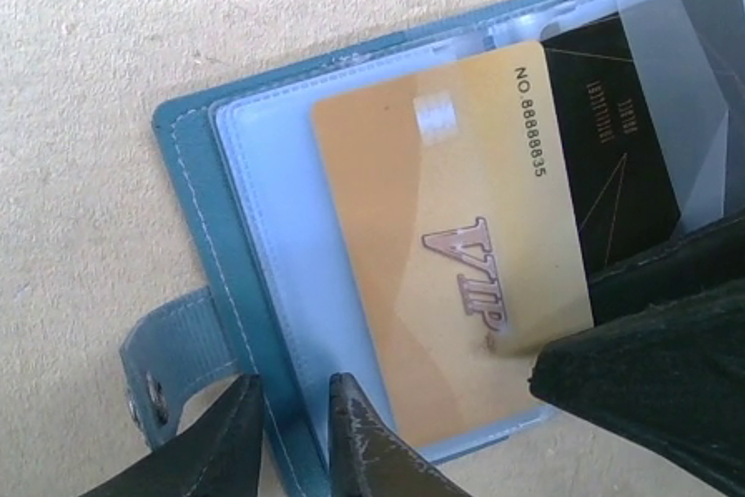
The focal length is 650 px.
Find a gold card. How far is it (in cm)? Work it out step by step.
Pixel: (443, 157)
Endpoints: (423, 71), (517, 413)
Size in the image = sqrt((517 - 423)**2 + (413 - 71)**2) = 355 px
Actual size ~ 8.7 cm
Depth = focal length * actual size / size in the image = 650 * 8.7 / 355 = 15.9 cm
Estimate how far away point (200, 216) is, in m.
0.143
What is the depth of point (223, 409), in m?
0.116
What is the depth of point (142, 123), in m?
0.139
